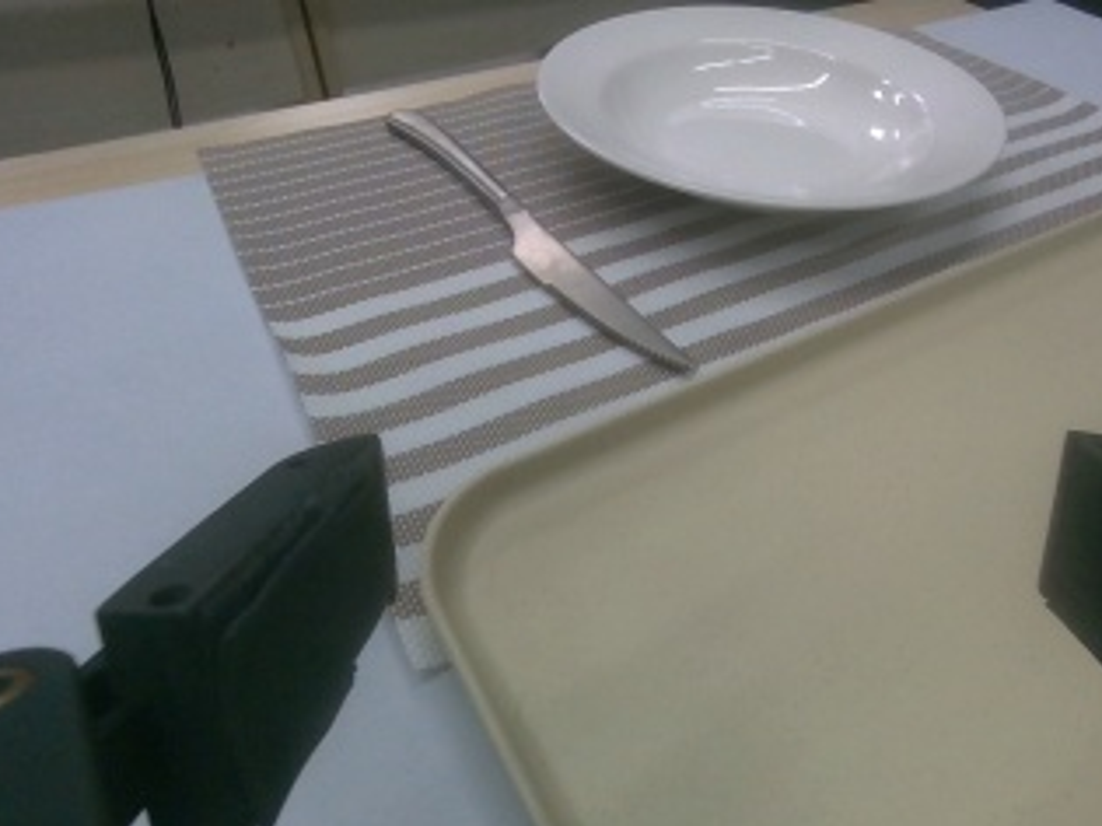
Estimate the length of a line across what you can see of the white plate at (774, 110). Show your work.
Actual size ≈ 20.3 cm
Opposite edges: (547, 108), (995, 108)
Apparent size = 995 - 547 = 448 px
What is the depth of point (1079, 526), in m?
0.09
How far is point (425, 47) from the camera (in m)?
1.33
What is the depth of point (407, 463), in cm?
22.5
